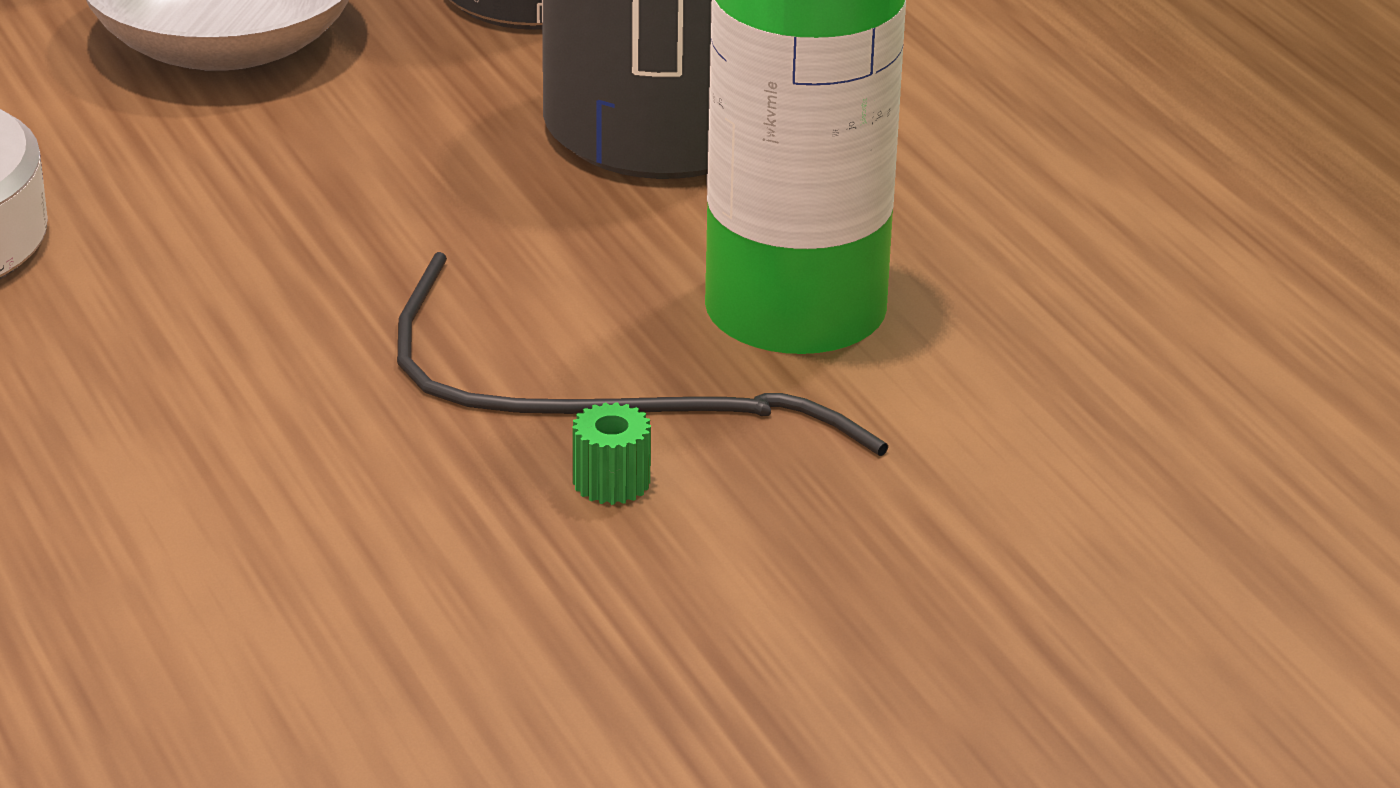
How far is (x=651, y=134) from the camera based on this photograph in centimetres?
111.6

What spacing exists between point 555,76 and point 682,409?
6.61 inches

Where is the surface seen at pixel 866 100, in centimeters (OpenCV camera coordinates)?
(5.1, -9.0, 99.8)

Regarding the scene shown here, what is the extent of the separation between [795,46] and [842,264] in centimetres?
8.1

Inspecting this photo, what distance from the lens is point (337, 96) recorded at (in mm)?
1176

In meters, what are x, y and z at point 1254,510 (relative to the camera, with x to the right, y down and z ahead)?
(0.167, 0.035, 0.979)

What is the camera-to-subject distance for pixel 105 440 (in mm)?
998

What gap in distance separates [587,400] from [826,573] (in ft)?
0.355

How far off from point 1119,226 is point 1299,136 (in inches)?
3.77

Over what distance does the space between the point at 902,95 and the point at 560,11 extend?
144mm

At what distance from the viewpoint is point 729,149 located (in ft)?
3.328

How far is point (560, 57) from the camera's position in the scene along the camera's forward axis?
44.10 inches

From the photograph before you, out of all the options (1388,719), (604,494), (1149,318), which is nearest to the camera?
(1388,719)

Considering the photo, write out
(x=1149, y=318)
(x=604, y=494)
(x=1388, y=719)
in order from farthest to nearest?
(x=1149, y=318), (x=604, y=494), (x=1388, y=719)

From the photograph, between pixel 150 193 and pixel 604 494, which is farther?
pixel 150 193

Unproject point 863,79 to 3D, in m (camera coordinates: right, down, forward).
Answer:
(0.050, -0.096, 0.993)

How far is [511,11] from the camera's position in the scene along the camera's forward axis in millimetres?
1213

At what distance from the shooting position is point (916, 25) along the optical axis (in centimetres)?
122.9

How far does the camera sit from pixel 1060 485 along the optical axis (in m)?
0.988

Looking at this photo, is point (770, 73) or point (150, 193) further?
point (150, 193)

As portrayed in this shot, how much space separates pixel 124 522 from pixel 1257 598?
1.097ft

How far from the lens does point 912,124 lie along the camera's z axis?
1.167 meters
